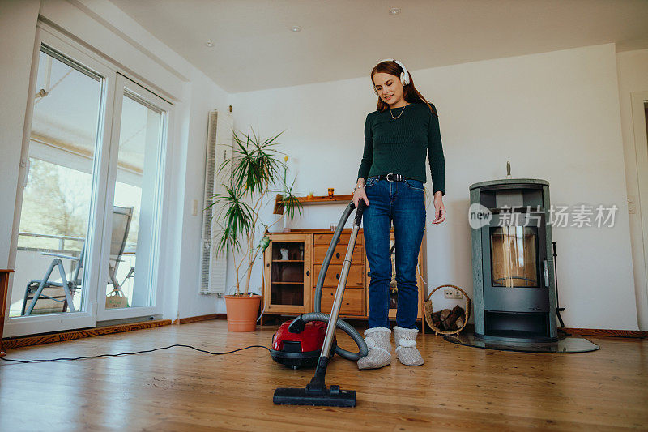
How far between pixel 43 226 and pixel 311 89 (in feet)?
8.79

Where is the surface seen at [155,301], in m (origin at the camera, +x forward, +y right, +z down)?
(3.54, -1.41, 0.72)

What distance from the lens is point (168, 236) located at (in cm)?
369

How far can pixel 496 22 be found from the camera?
3193mm

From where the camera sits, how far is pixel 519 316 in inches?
126

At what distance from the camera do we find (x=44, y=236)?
2.64 metres

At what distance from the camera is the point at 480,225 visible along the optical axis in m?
3.10

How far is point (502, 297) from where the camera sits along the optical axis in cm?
295

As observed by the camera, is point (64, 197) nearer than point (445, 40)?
Yes

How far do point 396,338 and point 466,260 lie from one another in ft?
5.98

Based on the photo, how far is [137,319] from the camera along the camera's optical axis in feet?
11.1

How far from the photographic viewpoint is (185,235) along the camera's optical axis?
3.77m

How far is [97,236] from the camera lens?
296cm

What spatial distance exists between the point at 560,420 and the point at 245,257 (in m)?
2.96

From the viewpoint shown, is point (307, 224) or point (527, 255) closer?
point (527, 255)

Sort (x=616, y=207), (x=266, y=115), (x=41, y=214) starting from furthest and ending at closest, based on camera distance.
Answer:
(x=266, y=115) > (x=616, y=207) > (x=41, y=214)

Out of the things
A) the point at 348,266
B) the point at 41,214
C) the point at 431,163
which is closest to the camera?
the point at 348,266

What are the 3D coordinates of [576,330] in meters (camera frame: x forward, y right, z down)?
(3.28, 1.97, 0.89)

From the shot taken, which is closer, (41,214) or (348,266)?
(348,266)

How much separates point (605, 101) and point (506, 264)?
169 cm

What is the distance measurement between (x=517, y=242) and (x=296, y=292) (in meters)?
1.80

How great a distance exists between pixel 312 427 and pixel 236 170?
10.0 feet

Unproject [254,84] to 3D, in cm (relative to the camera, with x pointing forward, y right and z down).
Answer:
(433, -71, -135)
